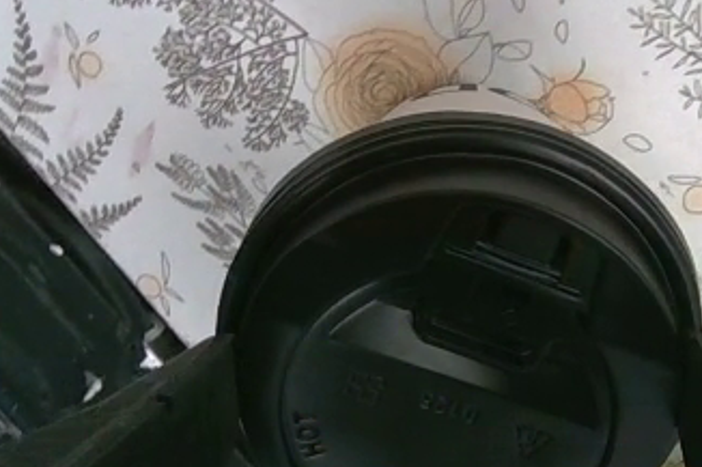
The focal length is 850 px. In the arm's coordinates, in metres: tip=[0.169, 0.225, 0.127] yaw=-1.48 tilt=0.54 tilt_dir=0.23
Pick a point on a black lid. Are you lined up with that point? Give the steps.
Black lid: pixel (459, 295)
Spot straight below the gripper: (460, 354)
Error right in the picture ~ 0.001 m
Error up in the picture ~ 0.016 m
Picture right, in the arm's axes = (cos(yaw), sin(yaw)) = (cos(-1.48), sin(-1.48)) = (0.091, -0.996)
Picture up, in the arm's axes = (-sin(yaw), cos(yaw)) = (0.996, 0.091)
Move = error right * picture right + error up * picture up = 0.001 * (0.091, -0.996) + 0.016 * (0.996, 0.091) = (0.016, 0.000) m
Goal = tip + move = (0.169, 0.225) + (0.016, 0.000) = (0.185, 0.225) m
Length of the move = sqrt(0.016**2 + 0.000**2) = 0.016 m
Lined up (within 0.02 m)? 0.016 < 0.02, so yes
